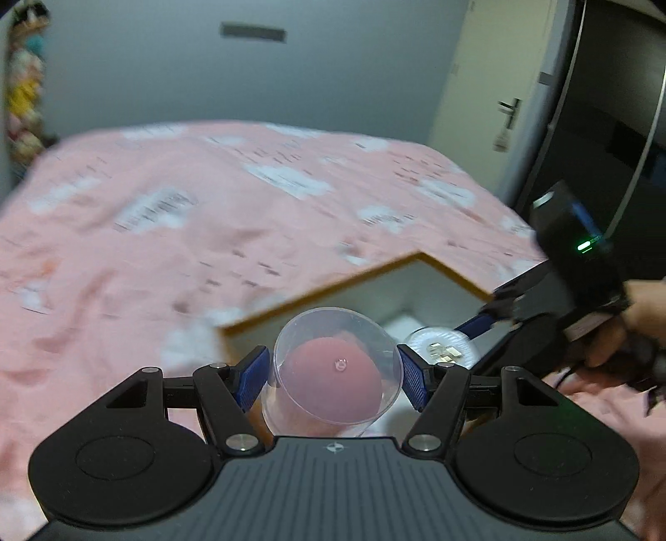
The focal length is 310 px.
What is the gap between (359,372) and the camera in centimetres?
13.3

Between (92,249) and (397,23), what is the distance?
245.1 centimetres

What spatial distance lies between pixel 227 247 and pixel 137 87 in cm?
172.8

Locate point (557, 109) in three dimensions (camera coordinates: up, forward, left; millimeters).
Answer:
(1162, 1487, -1543)

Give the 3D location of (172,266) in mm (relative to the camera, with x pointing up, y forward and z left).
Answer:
(17, 431, 248)

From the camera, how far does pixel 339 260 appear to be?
47.4cm

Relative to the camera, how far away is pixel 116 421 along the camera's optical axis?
0.06 meters

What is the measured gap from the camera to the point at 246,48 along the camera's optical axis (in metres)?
1.51

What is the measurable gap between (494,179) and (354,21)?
155.7 cm

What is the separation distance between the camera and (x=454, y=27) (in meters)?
1.84

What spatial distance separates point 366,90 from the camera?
2028 mm

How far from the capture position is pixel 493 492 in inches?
1.62

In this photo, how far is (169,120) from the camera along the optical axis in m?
1.59

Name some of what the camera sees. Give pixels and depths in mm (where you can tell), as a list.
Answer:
- pink bed [175, 233]: 509 mm
- open box [333, 287]: 351 mm
- clear plastic cup [335, 375]

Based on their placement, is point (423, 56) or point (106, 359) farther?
point (423, 56)

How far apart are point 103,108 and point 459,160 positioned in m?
2.66

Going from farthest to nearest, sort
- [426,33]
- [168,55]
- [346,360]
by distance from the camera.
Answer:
[426,33]
[168,55]
[346,360]

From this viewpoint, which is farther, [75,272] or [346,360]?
[75,272]
